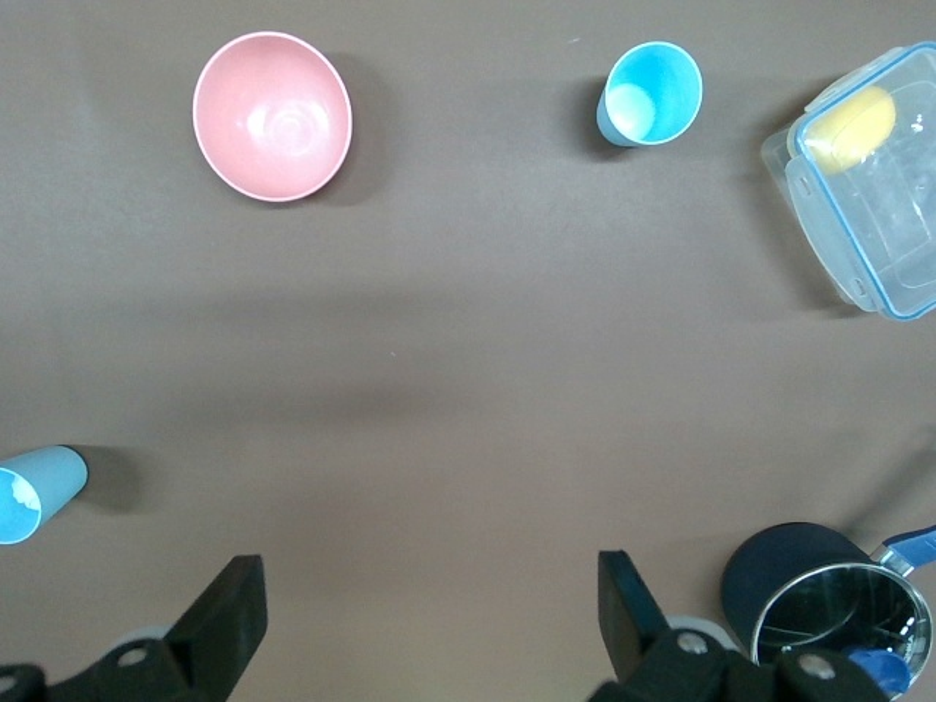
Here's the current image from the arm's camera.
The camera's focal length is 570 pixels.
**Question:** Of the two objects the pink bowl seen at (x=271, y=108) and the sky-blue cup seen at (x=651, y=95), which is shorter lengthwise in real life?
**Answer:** The sky-blue cup

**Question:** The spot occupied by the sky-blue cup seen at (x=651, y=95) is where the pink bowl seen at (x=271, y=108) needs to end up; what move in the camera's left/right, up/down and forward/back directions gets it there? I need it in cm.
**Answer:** Right: 34.1 cm / up: 1.2 cm / forward: 0.1 cm

